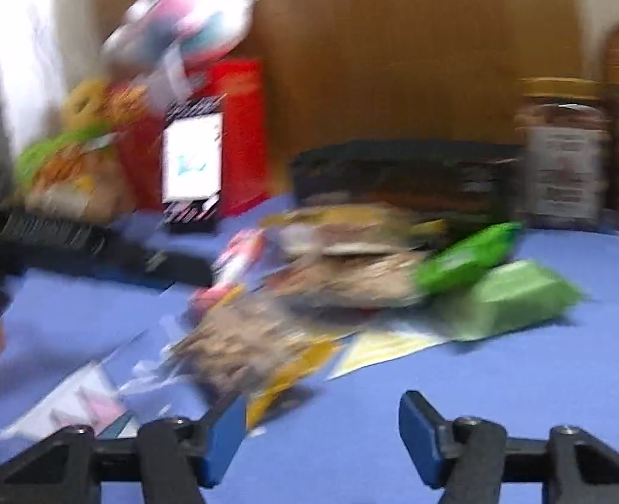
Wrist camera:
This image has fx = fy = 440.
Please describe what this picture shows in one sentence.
The slightly blurred picture shows a blue surface holding a pile of packets, a jar, a dark container and a red bag, with the jaws of a gripper visible at the bottom.
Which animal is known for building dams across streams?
The beaver
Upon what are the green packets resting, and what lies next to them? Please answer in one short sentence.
The green packets rest on the blue surface next to a pile of other packets.
Camera-to-point at x=368, y=472 range (inches)? Format: JSON
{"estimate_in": 6.5}
Depth of the green packets at x=506, y=286 from the viewer (inches)? Format: JSON
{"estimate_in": 9.9}
How far back from the lens is the point at x=612, y=275 (inches)? Format: JSON
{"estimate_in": 11.1}
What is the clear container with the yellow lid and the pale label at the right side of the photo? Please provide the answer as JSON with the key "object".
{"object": "jar"}
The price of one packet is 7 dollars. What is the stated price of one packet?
7 dollars
Is it the case that the point at x=355, y=11 is closer to the camera than the point at x=125, y=477? Format: JSON
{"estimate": false}
